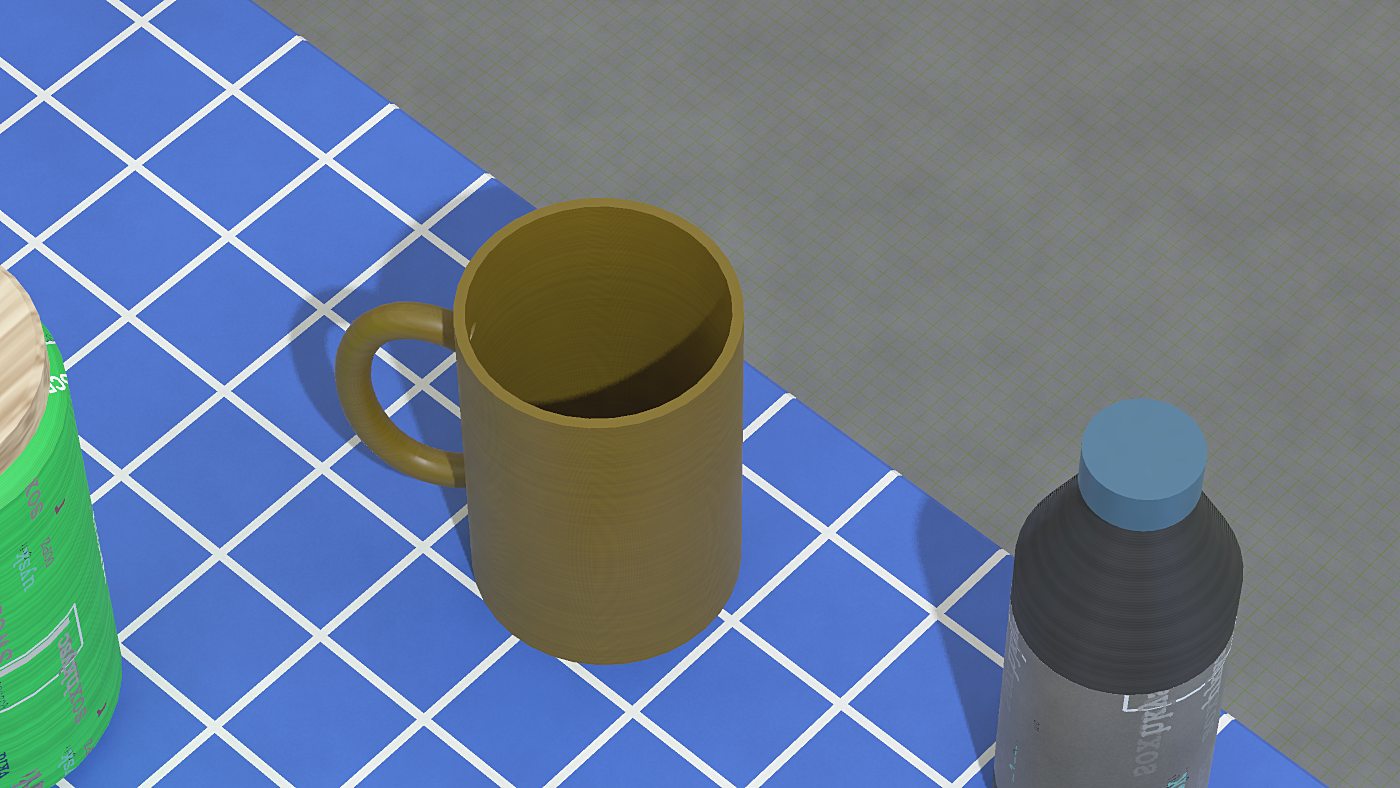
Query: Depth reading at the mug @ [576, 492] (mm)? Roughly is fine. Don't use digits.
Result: One thousand one hundred forty-five millimetres
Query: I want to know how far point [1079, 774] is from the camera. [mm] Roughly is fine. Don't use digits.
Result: One thousand one hundred twenty-four millimetres
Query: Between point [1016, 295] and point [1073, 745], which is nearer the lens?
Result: Point [1073, 745]
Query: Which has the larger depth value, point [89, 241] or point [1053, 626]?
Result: Point [89, 241]
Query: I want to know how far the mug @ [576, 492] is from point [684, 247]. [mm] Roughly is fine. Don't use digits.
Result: Seventy-three millimetres
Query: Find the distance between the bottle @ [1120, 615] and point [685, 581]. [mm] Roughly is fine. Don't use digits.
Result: One hundred fifty-eight millimetres
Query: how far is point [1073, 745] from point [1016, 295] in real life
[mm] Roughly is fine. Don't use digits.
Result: One thousand three hundred fifty-eight millimetres
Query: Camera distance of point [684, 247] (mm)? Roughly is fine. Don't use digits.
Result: One thousand one hundred sixty-five millimetres
